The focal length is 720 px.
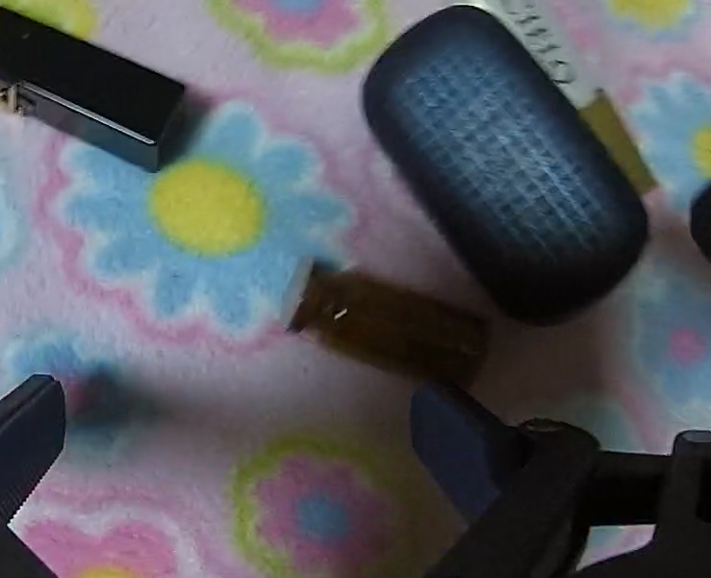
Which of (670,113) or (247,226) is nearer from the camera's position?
(247,226)

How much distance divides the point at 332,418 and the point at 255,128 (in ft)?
0.272

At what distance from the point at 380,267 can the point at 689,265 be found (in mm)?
110

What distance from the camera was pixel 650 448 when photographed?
209mm

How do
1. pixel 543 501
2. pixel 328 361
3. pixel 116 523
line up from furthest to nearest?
pixel 328 361 → pixel 116 523 → pixel 543 501

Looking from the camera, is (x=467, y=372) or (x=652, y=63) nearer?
(x=467, y=372)

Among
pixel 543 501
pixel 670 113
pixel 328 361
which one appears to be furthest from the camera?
pixel 670 113

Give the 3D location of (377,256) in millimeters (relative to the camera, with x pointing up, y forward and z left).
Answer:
(9, 199, -6)

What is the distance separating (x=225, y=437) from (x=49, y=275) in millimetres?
62

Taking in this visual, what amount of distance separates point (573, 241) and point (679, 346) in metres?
0.077

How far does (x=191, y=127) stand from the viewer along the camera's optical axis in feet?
0.633

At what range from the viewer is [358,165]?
0.203 metres

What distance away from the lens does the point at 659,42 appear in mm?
240

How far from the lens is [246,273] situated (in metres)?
0.189

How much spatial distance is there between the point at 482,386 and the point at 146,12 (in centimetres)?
14.6

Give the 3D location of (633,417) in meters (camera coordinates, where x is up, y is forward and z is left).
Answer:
(-0.041, 0.209, -0.087)

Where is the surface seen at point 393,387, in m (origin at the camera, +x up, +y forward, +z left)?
(-0.026, 0.193, -0.010)

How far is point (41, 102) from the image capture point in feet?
0.553

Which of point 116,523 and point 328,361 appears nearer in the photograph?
point 116,523

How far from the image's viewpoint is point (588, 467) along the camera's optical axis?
9.6 cm

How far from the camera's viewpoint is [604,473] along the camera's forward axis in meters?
0.098

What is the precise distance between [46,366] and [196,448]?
0.144ft

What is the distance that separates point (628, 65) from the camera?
234mm
